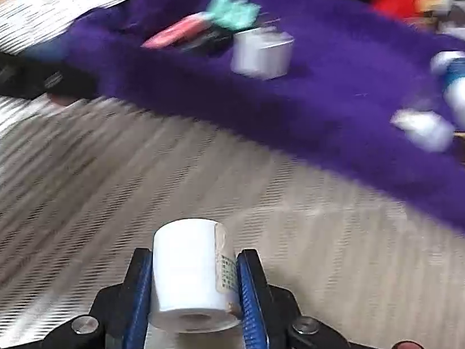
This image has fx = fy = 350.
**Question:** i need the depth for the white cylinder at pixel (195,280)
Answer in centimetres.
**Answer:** 10.0 cm.

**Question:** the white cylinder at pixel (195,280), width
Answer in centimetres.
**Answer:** 2.6 cm.

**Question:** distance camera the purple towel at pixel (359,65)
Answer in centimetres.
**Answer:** 26.6 cm.

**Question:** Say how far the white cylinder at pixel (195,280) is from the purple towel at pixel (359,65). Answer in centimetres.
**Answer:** 24.9 cm.

